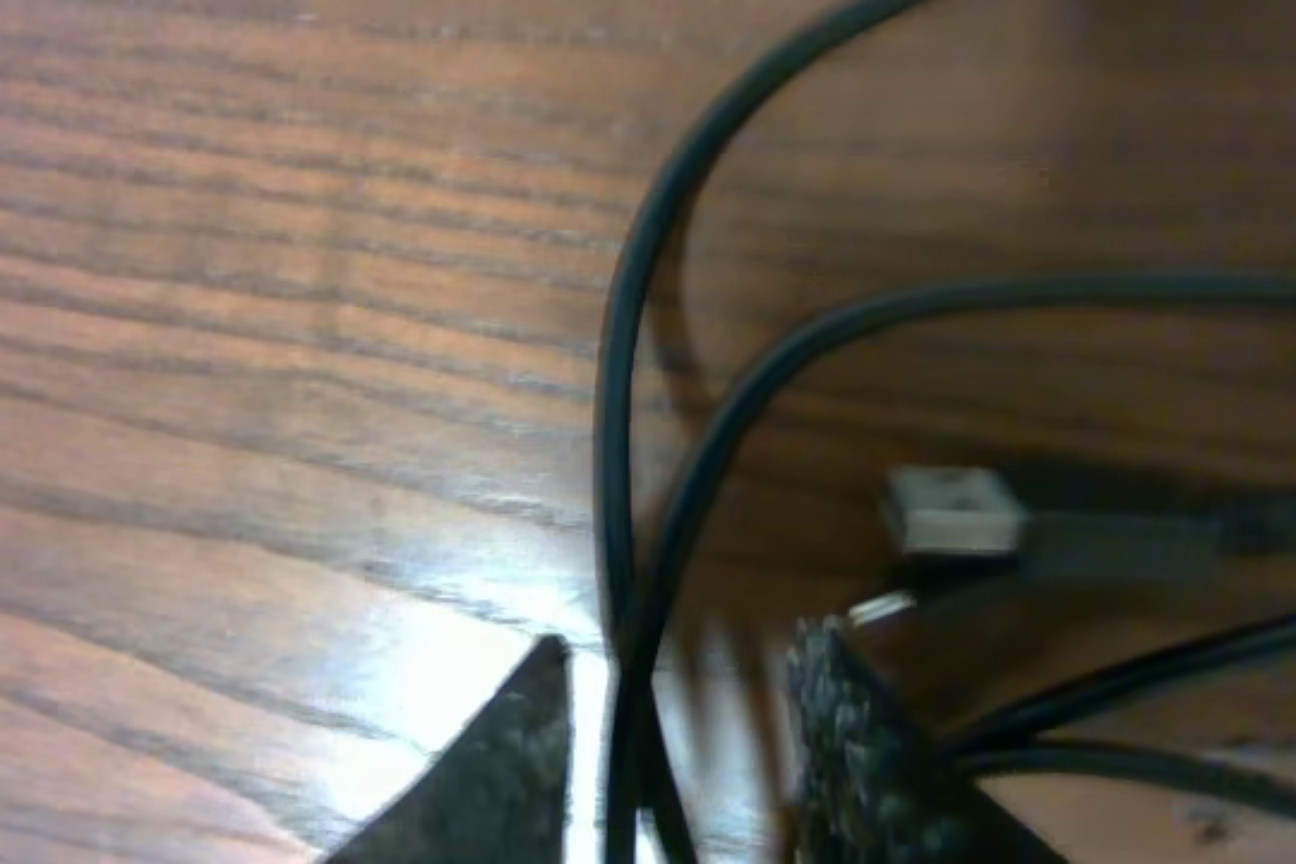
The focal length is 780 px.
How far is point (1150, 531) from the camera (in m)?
0.101
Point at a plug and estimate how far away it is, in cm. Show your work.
Pixel: (956, 510)
Edge pixels: (889, 522), (1218, 522)
Span in the image = 1218 - 889 = 329 px
True span ≈ 4.2 cm
Depth = focal length · true span / span in the image = 780 · 4.2 / 329 = 10.0 cm
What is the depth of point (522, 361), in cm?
11.0
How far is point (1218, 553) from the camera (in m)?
0.100
